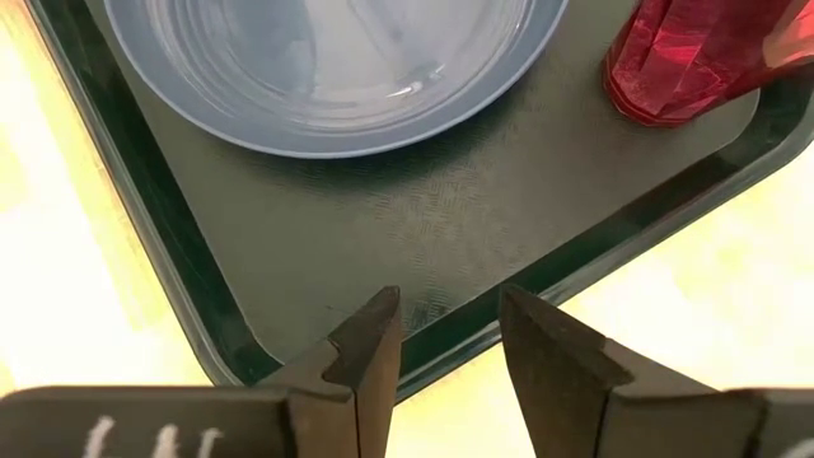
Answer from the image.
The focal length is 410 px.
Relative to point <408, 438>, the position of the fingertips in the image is higher.
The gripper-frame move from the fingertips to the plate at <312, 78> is 62 mm left, 55 mm up and 135 mm forward.
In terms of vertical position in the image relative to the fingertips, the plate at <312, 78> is further up.
